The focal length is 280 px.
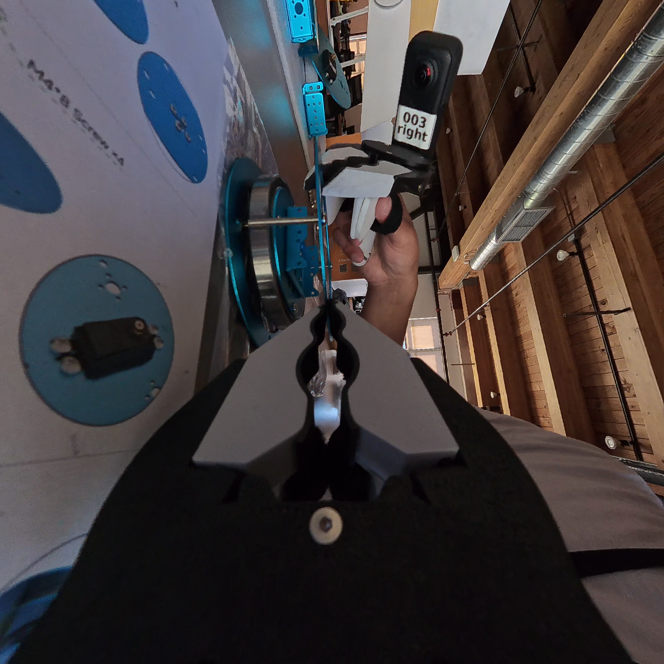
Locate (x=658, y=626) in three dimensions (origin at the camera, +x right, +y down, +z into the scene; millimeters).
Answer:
(208, 187, 177)

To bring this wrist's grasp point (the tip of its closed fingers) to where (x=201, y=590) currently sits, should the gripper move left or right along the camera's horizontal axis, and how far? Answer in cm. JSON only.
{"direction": "left", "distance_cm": 2.0}

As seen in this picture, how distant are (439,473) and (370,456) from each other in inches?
0.63

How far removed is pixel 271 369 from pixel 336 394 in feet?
1.338

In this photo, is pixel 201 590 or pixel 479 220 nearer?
pixel 201 590

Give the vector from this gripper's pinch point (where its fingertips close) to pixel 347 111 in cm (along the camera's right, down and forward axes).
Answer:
(16.0, -233.1, 281.2)

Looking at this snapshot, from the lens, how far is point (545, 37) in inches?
125.56

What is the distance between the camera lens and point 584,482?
259mm

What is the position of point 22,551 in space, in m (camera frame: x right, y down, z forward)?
(-0.052, 0.037, 0.047)

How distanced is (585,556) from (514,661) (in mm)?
275

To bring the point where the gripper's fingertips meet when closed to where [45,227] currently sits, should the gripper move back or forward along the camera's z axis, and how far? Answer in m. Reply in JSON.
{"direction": "back", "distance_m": 0.099}

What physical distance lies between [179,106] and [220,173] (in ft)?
0.096

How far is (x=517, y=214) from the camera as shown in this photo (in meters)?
3.275

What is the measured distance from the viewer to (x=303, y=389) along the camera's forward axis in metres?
0.084

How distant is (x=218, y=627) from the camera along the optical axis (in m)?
0.039

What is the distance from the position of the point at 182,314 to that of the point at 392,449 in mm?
78

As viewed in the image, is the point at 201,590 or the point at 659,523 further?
the point at 659,523

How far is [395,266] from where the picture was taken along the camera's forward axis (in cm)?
33.3

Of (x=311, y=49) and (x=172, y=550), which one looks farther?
(x=311, y=49)

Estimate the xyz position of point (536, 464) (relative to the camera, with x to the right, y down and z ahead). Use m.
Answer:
(0.207, 0.134, 0.281)

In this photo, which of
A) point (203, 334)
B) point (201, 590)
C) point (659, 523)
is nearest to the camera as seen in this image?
point (201, 590)

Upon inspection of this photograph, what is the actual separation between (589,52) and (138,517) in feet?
12.256

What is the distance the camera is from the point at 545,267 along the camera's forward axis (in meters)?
3.765

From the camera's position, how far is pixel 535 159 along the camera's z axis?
3129 mm

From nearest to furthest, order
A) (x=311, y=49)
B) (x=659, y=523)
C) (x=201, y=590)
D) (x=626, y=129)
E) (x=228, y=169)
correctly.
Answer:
(x=201, y=590)
(x=228, y=169)
(x=659, y=523)
(x=311, y=49)
(x=626, y=129)

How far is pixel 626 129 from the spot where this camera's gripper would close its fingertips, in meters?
4.187

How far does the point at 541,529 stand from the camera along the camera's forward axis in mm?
53
